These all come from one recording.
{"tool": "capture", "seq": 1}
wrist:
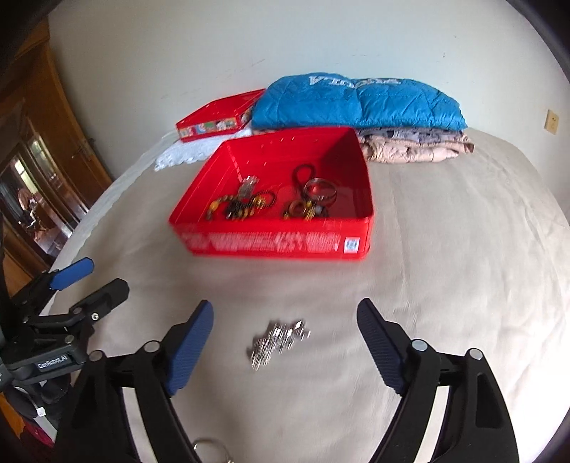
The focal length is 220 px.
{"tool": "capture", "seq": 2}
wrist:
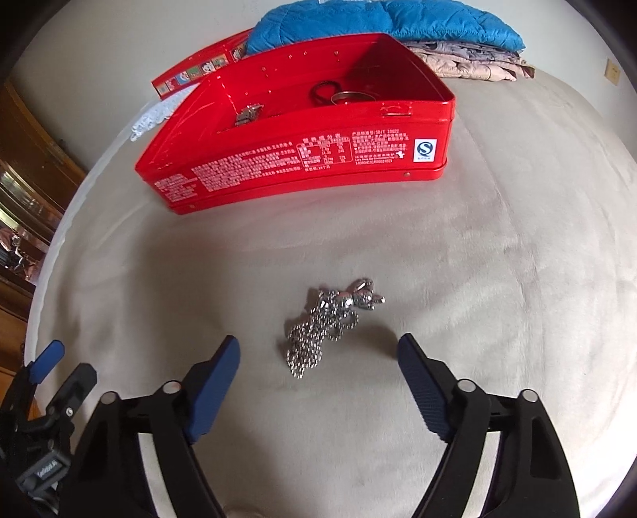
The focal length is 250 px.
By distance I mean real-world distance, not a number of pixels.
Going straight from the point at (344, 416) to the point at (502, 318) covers 10.5 centimeters.
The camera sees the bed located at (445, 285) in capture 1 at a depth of 19.9 centimeters.
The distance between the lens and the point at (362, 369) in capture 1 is 17.0 centimeters.
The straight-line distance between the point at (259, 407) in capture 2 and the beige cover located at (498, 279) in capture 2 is 16.2 centimeters.
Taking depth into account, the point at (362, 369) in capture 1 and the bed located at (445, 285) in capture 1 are 13.6 centimeters apart.
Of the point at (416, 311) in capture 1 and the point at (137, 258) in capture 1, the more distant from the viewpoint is the point at (137, 258) in capture 1.
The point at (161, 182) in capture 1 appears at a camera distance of 47.9 centimeters.
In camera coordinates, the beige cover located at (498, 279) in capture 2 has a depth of 12.1 centimeters.
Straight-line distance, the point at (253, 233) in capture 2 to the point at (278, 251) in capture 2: 2.8 centimeters.
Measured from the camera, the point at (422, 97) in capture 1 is 30.3 centimeters away.
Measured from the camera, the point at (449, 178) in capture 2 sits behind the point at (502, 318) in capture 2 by 4.5 centimeters.
